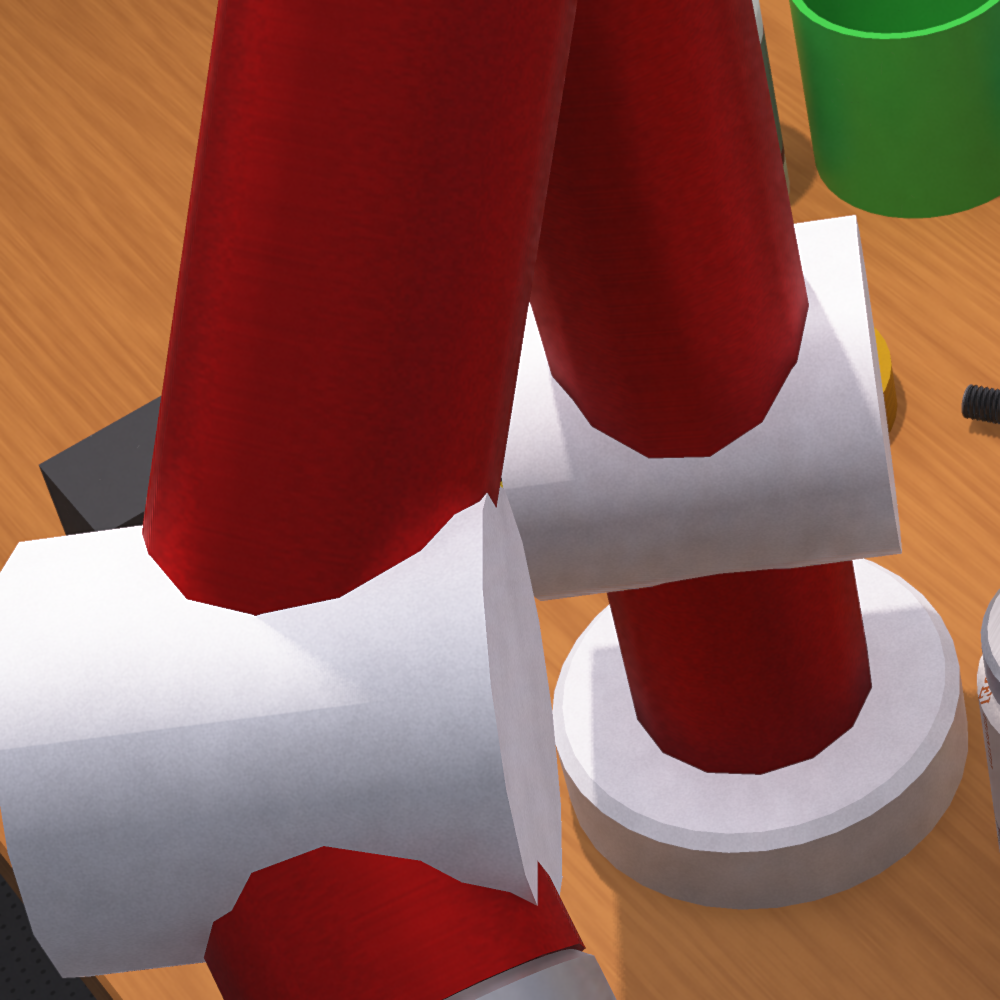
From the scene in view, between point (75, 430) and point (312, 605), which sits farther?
point (75, 430)

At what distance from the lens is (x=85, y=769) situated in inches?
28.48

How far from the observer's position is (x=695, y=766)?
106.7 cm

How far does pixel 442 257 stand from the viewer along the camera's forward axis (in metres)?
0.72

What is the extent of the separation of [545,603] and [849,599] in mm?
159

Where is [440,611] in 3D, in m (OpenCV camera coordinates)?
(-0.012, 0.023, 0.719)

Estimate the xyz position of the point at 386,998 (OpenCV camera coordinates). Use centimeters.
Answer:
(-2.3, 10.0, 71.6)

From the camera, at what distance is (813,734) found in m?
1.06

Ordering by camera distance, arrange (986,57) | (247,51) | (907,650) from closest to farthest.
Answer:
(247,51) < (907,650) < (986,57)

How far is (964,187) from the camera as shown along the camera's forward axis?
4.159 feet

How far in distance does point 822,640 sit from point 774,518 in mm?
78

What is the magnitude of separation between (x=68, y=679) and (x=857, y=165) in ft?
1.98

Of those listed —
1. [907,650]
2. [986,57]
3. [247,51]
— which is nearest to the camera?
[247,51]

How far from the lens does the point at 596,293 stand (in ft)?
2.95

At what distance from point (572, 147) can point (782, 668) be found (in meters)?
0.24

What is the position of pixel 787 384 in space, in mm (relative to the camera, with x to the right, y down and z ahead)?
(77, -31, 956)

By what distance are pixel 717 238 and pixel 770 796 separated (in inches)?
8.97

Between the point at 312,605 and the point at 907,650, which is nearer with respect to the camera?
the point at 312,605

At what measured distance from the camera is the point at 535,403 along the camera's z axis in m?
0.96

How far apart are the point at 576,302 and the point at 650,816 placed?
0.21 m

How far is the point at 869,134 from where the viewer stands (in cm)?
125.6

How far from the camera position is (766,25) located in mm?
1372
